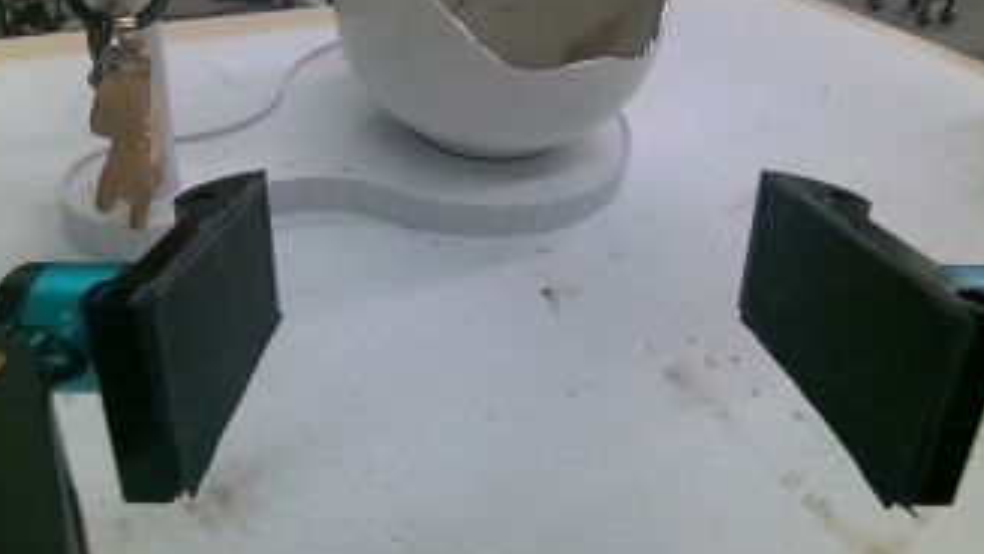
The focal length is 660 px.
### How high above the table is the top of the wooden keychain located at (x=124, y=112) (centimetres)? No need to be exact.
7 cm

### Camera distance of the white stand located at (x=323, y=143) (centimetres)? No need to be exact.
28 cm

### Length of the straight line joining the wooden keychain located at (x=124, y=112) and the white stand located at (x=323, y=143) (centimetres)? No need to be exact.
9 cm

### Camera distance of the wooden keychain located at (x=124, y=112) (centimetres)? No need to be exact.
20 cm

